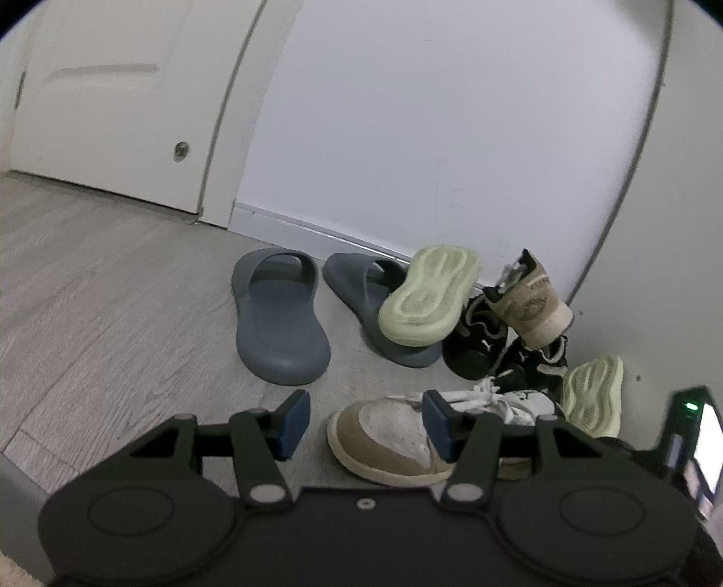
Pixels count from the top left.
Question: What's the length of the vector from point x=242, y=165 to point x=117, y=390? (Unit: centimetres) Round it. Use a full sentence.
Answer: Measured in 3D, the distance from point x=242, y=165 to point x=117, y=390 is 45 centimetres.

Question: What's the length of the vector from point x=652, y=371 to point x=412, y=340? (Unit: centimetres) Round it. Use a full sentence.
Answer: Measured in 3D, the distance from point x=652, y=371 to point x=412, y=340 is 41 centimetres.

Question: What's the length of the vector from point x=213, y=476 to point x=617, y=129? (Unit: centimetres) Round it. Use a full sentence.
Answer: Measured in 3D, the distance from point x=213, y=476 to point x=617, y=129 is 85 centimetres.

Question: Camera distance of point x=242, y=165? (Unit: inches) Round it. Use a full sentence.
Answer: Seen from the camera, point x=242, y=165 lies at a depth of 21 inches.

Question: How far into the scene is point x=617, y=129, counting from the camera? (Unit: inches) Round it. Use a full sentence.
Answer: In camera coordinates, point x=617, y=129 has a depth of 19 inches.

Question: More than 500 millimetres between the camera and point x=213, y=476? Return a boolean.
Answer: False

